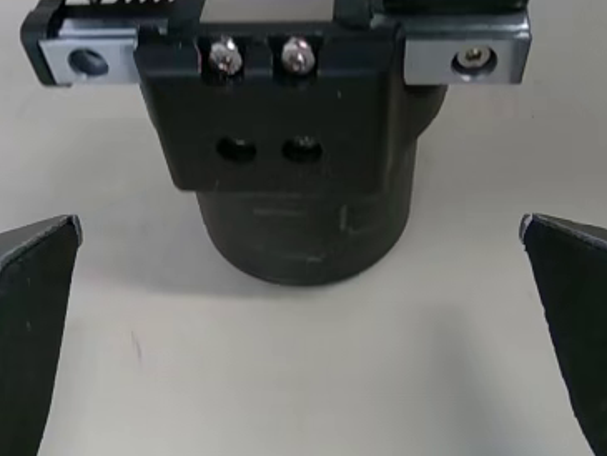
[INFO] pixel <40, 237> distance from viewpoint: 8.8 centimetres.
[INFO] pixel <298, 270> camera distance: 12.8 centimetres.
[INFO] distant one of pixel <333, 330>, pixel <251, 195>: Pixel <333, 330>.
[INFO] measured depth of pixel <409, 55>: 9.2 centimetres.
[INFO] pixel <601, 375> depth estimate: 8.7 centimetres.
